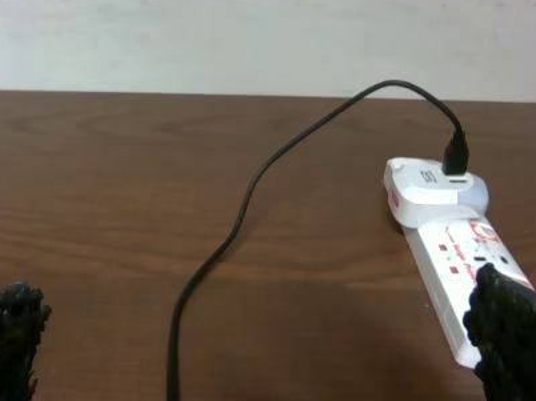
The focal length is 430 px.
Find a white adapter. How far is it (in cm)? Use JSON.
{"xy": [438, 201], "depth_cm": 32.5}
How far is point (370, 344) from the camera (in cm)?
27.5
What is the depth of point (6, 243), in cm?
35.6
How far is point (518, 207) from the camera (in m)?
0.40
